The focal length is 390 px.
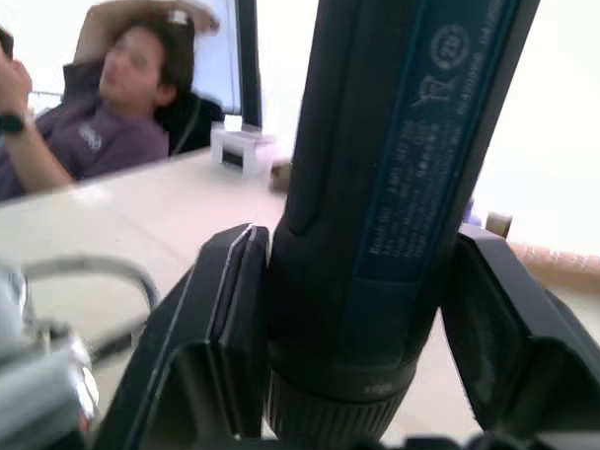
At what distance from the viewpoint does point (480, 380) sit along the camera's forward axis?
0.220 feet

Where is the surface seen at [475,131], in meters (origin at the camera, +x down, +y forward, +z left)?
(-0.015, 0.060, -0.027)

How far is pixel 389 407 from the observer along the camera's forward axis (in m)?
0.084

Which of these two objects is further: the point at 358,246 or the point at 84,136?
the point at 84,136

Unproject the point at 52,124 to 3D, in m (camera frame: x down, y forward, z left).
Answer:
(-0.249, 0.967, 0.614)

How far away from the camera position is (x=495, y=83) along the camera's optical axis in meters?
0.058

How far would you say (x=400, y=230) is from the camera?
0.064 metres

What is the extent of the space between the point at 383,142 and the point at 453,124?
11 mm

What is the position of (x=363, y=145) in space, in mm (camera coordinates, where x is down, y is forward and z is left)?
(-12, 60, -10)

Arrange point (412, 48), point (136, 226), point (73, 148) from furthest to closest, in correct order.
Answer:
point (73, 148) > point (136, 226) > point (412, 48)

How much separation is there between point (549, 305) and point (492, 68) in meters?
0.038

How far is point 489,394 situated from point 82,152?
101.2 centimetres

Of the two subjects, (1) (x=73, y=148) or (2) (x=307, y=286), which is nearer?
(2) (x=307, y=286)

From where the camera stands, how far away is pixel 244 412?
62 millimetres

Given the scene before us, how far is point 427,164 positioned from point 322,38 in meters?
0.026

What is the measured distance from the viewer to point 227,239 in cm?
7.9

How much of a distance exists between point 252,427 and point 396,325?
31 mm

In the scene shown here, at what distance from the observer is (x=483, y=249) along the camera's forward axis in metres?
0.072

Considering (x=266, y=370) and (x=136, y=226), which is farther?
(x=136, y=226)

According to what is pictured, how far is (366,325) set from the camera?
2.83 inches

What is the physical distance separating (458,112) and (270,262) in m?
0.045

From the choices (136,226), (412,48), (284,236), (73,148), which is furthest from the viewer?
(73,148)

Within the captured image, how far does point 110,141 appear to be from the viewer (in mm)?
924
